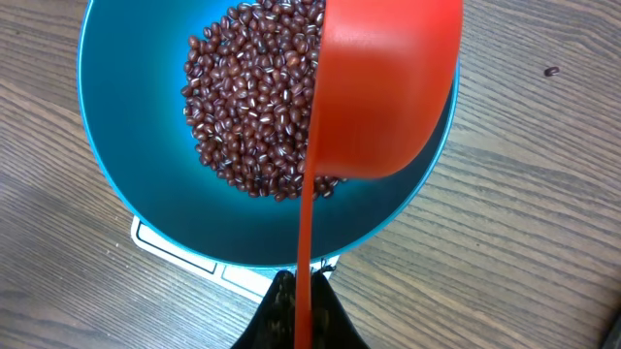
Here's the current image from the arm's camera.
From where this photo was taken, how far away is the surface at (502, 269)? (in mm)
227

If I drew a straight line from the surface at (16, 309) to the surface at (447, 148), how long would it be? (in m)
0.387

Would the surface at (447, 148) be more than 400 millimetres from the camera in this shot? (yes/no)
no

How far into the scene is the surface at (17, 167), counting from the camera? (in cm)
26.4

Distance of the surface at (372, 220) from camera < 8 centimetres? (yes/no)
no

